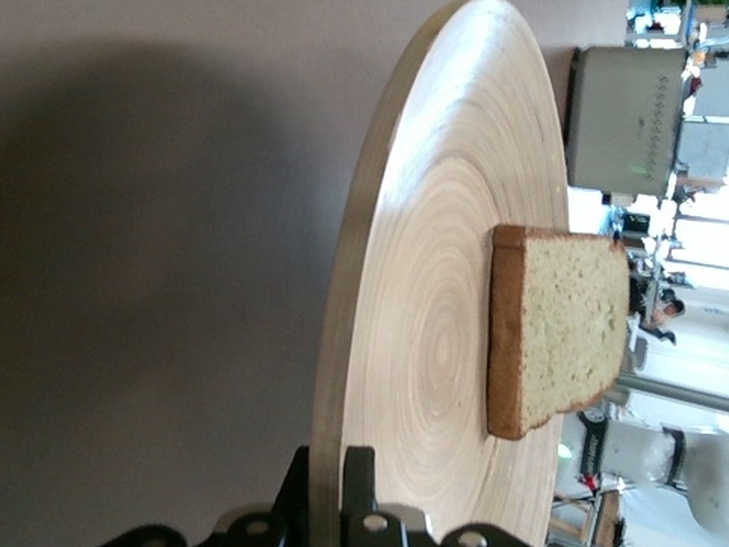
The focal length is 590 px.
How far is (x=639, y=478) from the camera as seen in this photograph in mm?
1046

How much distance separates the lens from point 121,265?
24.2cm

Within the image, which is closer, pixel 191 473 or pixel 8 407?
pixel 8 407

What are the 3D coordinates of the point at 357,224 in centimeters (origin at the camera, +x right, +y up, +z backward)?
(-0.2, 1.2, -14.5)

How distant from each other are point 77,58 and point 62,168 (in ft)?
0.132

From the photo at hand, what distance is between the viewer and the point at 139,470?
270mm

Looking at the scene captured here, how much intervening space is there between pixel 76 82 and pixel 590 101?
937 mm

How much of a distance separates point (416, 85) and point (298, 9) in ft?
0.589

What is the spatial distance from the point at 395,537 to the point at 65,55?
0.193 metres

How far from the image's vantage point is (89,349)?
0.774 feet

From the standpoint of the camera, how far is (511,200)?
0.994ft

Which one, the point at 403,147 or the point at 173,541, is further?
the point at 403,147

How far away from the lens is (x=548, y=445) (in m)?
0.362

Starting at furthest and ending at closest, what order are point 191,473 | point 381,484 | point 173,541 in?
point 191,473, point 381,484, point 173,541

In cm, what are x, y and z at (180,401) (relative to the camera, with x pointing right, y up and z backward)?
(-8.9, -6.2, -28.7)

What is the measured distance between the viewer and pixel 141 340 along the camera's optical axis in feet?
0.849

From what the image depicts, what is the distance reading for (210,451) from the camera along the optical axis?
313mm

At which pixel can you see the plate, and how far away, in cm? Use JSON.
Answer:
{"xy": [427, 268], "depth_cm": 23.8}
